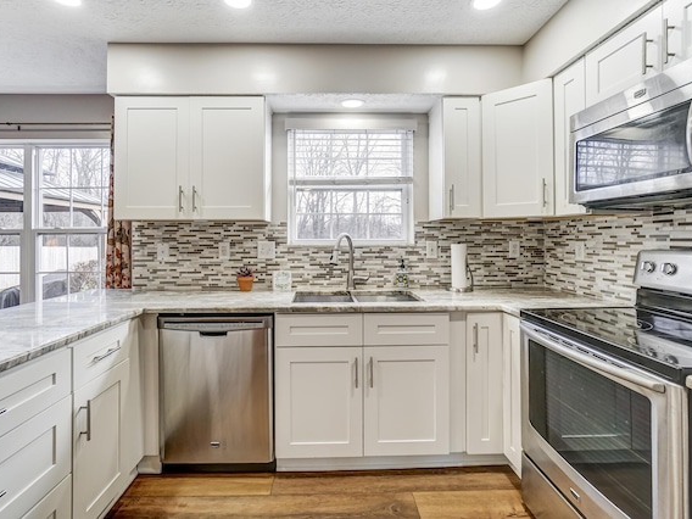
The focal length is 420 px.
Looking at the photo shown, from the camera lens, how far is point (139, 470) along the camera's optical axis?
7.15 feet

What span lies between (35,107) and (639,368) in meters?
4.01

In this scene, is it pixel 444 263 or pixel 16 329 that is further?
pixel 444 263

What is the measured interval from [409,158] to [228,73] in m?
1.28

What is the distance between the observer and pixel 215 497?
6.50ft

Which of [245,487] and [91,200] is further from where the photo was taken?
[91,200]

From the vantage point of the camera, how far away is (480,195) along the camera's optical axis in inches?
98.7

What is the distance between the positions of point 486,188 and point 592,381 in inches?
53.2

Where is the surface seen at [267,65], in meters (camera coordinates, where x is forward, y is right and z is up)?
(2.46, -0.46, 1.13)

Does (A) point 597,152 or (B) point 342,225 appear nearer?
(A) point 597,152

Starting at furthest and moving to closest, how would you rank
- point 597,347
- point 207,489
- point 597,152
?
point 207,489 > point 597,152 > point 597,347

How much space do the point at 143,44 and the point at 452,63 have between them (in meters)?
1.80

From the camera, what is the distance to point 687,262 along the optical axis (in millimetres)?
1656

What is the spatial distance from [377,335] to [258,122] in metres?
1.40

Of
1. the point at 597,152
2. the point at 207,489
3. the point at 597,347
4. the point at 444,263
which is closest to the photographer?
the point at 597,347

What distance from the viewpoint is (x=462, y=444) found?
2226 mm

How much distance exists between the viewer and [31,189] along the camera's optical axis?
128 inches

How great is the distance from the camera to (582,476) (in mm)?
1441

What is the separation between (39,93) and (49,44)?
0.92 meters

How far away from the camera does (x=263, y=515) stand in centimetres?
185

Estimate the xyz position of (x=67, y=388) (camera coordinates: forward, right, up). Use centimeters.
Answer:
(144, -97, -45)

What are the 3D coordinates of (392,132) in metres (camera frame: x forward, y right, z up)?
(2.92, 0.32, 0.87)

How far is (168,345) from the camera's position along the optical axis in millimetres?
2133
